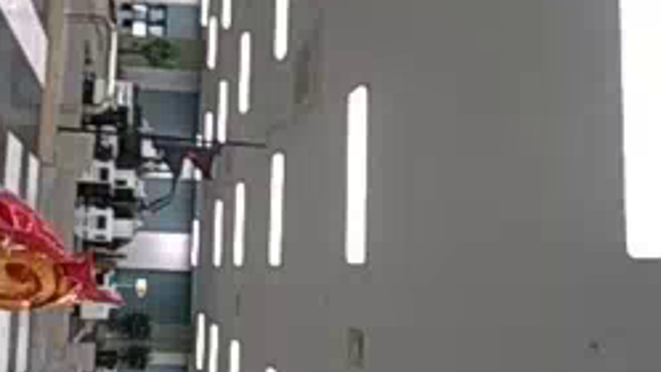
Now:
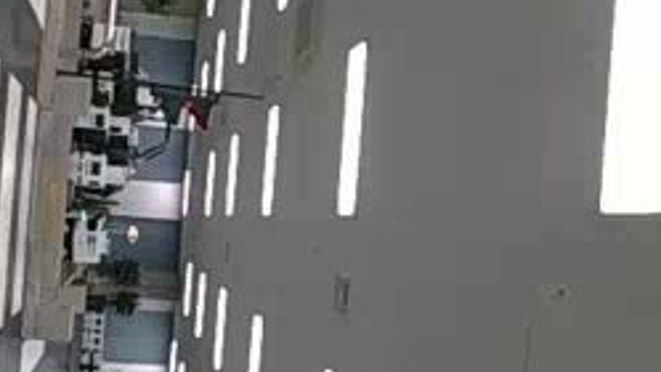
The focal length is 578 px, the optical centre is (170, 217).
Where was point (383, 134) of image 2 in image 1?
[389, 178]
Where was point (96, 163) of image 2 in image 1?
[102, 217]
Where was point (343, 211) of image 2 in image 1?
[353, 259]
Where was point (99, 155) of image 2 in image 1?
[104, 209]
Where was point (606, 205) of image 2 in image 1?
[635, 249]
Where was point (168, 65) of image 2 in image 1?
[172, 117]
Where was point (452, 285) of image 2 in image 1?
[473, 337]
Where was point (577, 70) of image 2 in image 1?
[588, 106]
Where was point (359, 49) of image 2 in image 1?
[359, 92]
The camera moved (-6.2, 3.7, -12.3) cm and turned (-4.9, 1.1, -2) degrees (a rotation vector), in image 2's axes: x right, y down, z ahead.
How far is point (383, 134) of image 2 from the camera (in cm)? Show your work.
Match in image 1: (389, 178)
Lens distortion: small
Corrected for the turn = (389, 178) rotated by (4.9, -1.1, 2) degrees = (380, 136)
Shift in x = 380 - 383 = -3 px, too small to triangulate
Depth ≈ 376.0 cm
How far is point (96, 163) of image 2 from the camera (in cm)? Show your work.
Match in image 1: (102, 217)
Lens distortion: small
Corrected for the turn = (102, 217) rotated by (4.9, -1.1, 2) degrees = (91, 165)
Shift in x = 91 - 96 = -5 px, too small to triangulate
Depth ≈ 936.1 cm
